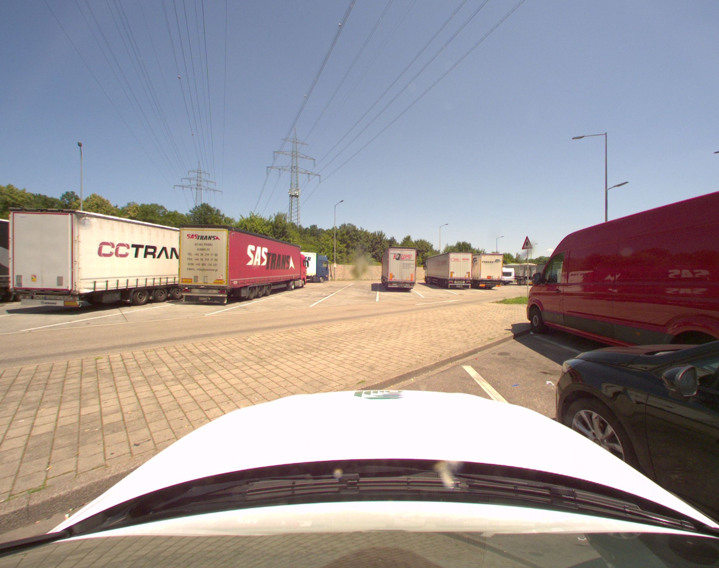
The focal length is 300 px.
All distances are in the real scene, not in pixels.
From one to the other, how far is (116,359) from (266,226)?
42.3 meters

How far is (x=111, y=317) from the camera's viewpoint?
11815mm

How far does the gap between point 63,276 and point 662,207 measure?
1760cm

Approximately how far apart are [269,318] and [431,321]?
19.4 ft

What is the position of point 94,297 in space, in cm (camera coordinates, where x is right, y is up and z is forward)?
(-1260, -63, 1500)

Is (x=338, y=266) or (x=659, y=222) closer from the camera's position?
(x=659, y=222)

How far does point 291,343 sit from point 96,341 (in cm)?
495

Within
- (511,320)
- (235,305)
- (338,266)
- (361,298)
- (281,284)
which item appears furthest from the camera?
(338,266)

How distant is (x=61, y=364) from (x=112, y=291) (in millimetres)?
10788

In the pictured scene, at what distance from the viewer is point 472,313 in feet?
35.8

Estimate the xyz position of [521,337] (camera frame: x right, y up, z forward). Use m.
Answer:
(4.03, -1.31, 7.26)

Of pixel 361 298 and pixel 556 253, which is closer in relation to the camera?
pixel 556 253

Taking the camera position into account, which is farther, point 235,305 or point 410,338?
point 235,305

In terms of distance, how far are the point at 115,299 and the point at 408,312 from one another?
12.9 metres

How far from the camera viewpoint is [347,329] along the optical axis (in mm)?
7824

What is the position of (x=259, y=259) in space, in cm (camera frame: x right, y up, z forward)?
(-625, 152, 1928)

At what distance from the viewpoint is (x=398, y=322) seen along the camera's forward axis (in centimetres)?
899

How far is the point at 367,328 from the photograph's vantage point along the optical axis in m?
8.10

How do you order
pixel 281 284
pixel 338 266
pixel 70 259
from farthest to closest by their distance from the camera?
pixel 338 266
pixel 281 284
pixel 70 259

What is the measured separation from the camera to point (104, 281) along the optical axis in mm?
13197

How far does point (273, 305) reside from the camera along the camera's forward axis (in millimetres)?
16370

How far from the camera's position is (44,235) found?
1201 cm

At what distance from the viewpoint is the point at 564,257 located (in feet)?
21.4
